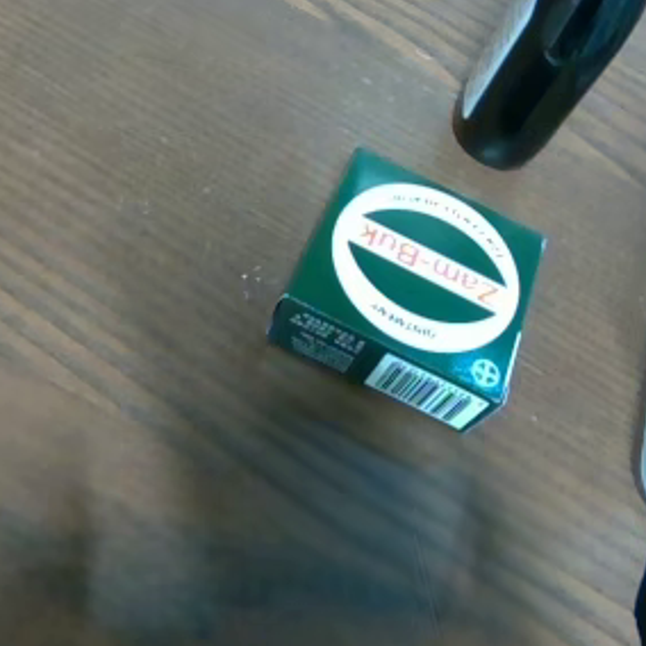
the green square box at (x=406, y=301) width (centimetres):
6.3
